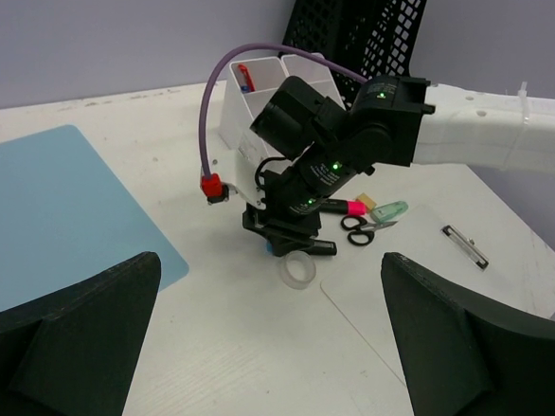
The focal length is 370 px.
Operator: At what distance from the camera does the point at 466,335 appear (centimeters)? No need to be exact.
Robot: 8 cm
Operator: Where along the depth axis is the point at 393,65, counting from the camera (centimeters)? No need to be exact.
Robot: 83 cm
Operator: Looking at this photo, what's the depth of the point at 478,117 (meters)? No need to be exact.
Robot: 0.29 m
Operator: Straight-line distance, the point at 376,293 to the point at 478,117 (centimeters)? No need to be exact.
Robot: 32 cm
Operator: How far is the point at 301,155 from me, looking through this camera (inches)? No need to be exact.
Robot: 15 in
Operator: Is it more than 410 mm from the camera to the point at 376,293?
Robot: yes
